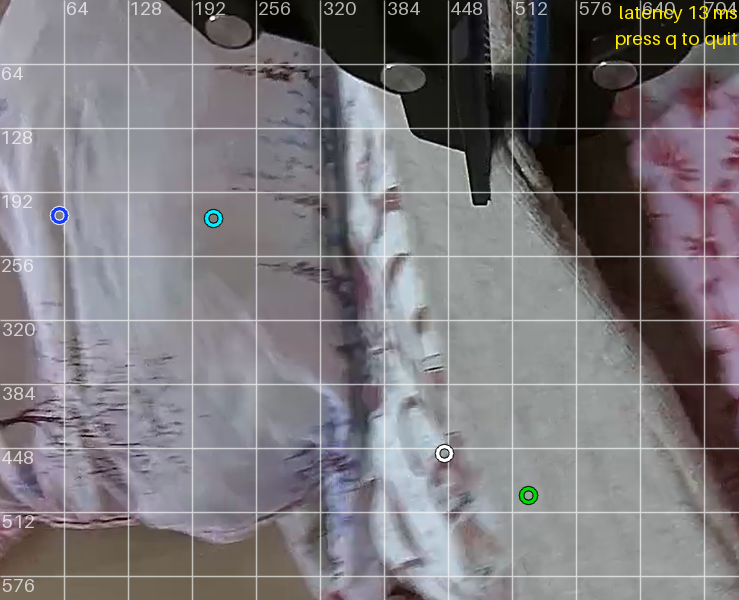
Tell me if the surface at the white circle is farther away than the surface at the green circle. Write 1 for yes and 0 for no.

1

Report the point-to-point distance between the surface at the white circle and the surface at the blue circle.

Just about 22.3 centimeters.

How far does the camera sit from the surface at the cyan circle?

It's roughly 25.7 centimeters from the lens.

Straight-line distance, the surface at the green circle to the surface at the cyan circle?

About 18.9 centimeters, straight-line.

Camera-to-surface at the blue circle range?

Roughly 25.9 centimeters from the viewpoint.

